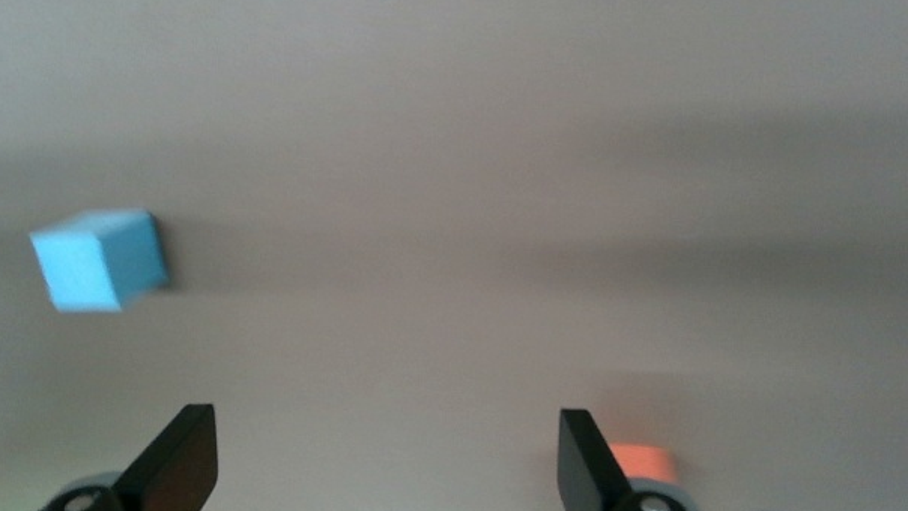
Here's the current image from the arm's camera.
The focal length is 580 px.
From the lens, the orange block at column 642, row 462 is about 437 mm away.
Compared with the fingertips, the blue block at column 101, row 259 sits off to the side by 233 mm left.
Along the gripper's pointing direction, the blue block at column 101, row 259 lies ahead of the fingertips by 271 mm.
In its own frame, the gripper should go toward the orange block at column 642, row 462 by 173 mm right and 163 mm down.
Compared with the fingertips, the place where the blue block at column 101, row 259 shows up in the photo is higher.
